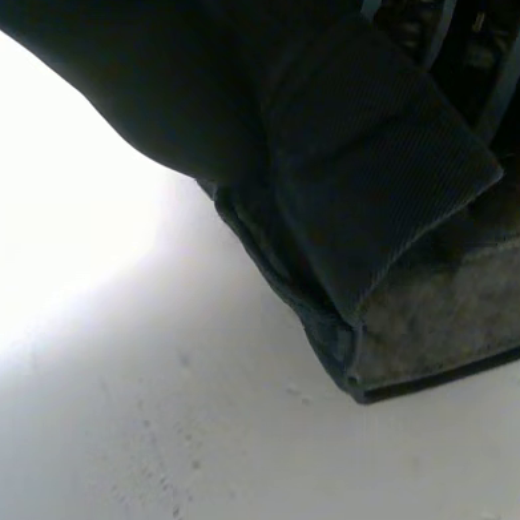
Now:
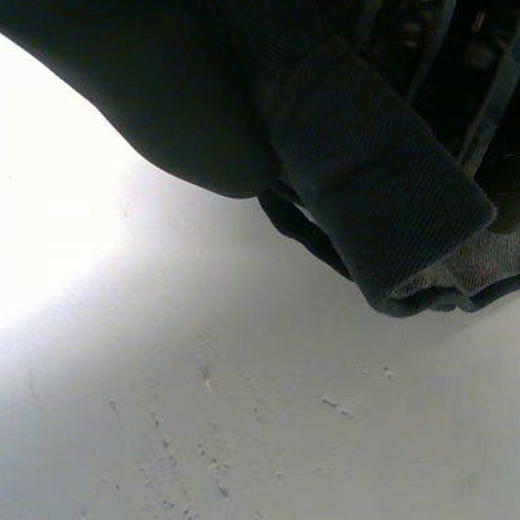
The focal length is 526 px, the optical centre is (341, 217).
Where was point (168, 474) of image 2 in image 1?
[148, 447]
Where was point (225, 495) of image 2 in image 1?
[196, 467]
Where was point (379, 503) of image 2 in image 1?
[332, 480]
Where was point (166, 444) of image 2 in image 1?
[148, 422]
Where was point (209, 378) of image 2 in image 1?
[189, 365]
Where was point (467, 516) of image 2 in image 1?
[410, 496]
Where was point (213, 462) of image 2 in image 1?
[188, 438]
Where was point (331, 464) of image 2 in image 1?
[292, 445]
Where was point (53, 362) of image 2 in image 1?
[53, 347]
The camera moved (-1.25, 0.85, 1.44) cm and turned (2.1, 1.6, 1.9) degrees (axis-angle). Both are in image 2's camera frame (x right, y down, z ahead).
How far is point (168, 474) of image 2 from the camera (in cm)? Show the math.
Same point in image 1: (148, 447)
Lens distortion: small
With the camera's turn undone = (148, 447) rotated by (-2.1, -1.6, -1.9) degrees = (136, 480)
Disparity in x = 136 - 168 = -32 px
Pixels from centre = 136 - 341 = -205 px
Depth = (focal length * move right - pixels from centre * move ahead) / disparity = (526 * (-1.25) - (-205) * 1.44) / (-32) = (-657.5 - (-295.2)) / (-32) = -362.3 / (-32) = 11.3 cm
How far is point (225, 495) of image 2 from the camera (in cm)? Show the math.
Same point in image 1: (196, 467)
Lens distortion: small
With the camera's turn undone = (196, 467) rotated by (-2.1, -1.6, -1.9) degrees = (186, 498)
Disparity in x = 186 - 225 = -39 px
Pixels from centre = 186 - 341 = -155 px
Depth = (focal length * move right - pixels from centre * move ahead) / disparity = (526 * (-1.25) - (-155) * 1.44) / (-39) = (-657.5 - (-223.2)) / (-39) = -434.3 / (-39) = 11.1 cm
